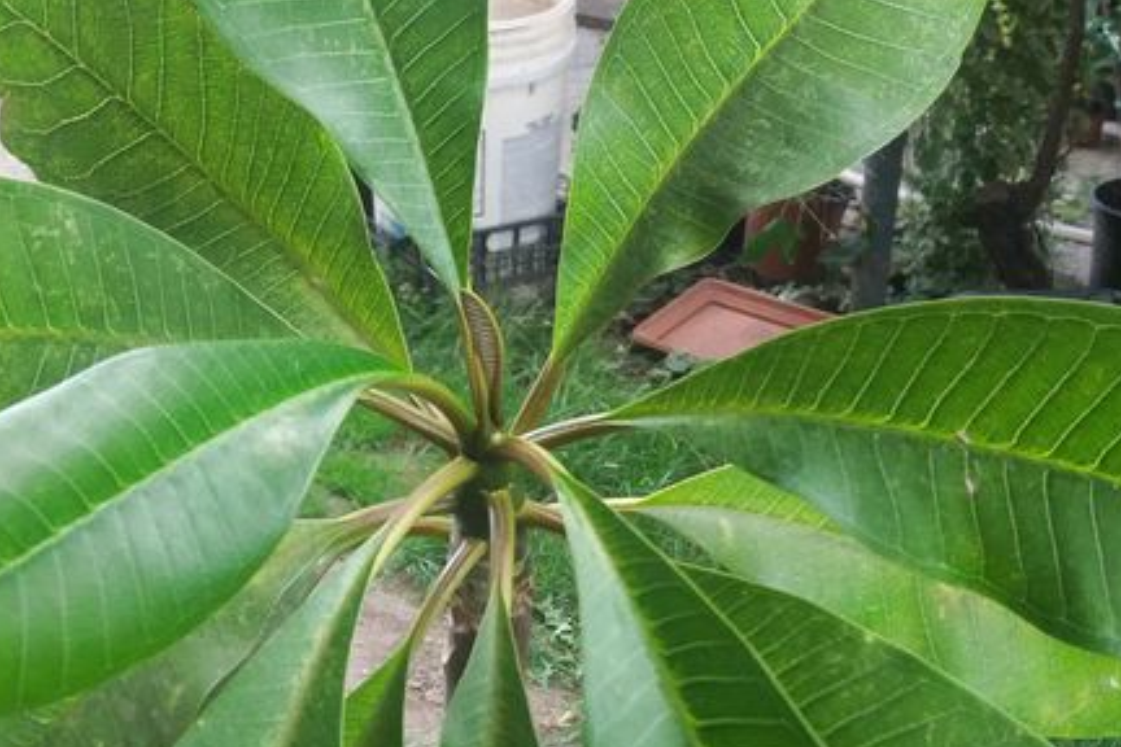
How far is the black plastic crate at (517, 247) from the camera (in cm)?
370.3
